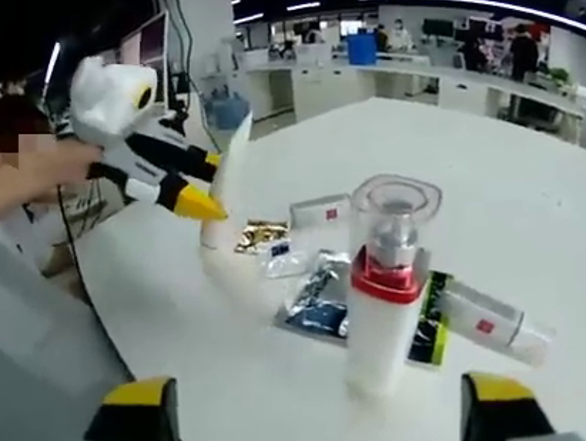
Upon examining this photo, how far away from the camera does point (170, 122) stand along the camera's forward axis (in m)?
0.604

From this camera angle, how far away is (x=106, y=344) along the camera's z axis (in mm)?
274

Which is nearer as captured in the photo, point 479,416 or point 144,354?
point 479,416

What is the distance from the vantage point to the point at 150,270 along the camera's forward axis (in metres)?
0.370

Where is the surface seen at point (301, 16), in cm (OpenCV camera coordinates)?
(6.9, -394.4, 481.7)

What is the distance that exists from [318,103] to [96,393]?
2968 mm

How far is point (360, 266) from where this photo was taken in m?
0.146

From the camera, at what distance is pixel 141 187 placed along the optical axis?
0.798ft

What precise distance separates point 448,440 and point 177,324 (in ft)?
0.902

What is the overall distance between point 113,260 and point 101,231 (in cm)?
12.3

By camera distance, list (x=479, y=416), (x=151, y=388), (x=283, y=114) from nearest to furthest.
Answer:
(x=479, y=416)
(x=151, y=388)
(x=283, y=114)

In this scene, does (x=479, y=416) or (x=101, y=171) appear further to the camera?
(x=101, y=171)

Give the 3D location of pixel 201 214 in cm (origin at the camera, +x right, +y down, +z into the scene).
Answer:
(-8.2, -0.6, 26.3)

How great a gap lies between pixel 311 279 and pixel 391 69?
2.518 meters

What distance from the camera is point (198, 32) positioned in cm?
366.4

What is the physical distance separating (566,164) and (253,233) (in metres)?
0.775

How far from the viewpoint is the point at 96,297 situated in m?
0.335

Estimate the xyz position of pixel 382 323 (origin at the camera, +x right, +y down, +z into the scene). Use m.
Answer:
(0.047, 0.054, 0.146)

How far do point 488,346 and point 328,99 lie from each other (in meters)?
2.839

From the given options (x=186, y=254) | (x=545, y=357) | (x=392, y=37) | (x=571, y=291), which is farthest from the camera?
(x=392, y=37)

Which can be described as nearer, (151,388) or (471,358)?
(151,388)

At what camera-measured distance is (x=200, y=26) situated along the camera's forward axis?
143.35 inches

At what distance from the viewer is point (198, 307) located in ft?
1.000
